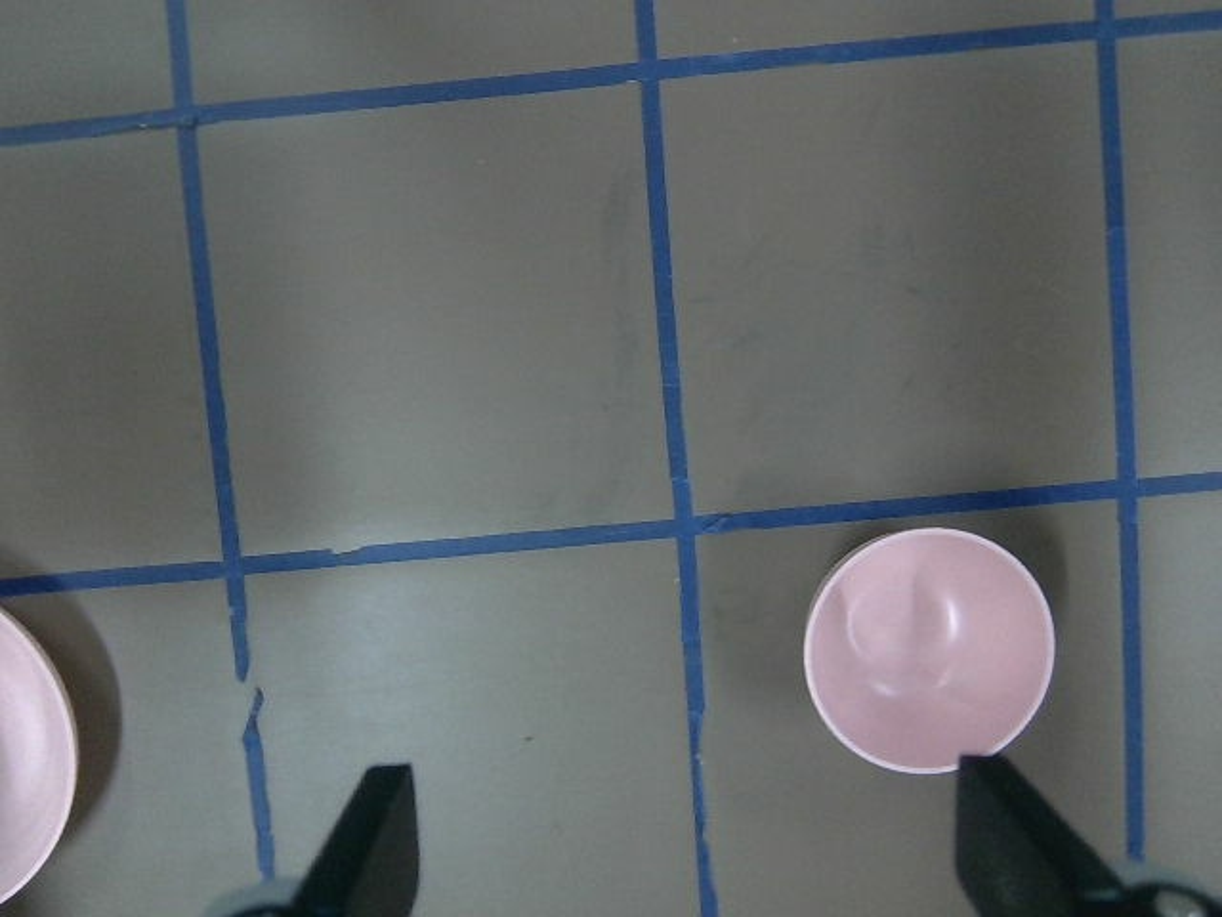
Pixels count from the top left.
### is the bowl at 930,640 over 30 cm wide
(Y/N)
N

### How far is the bowl at 930,640 from me, looking through this camera?
47.6 cm

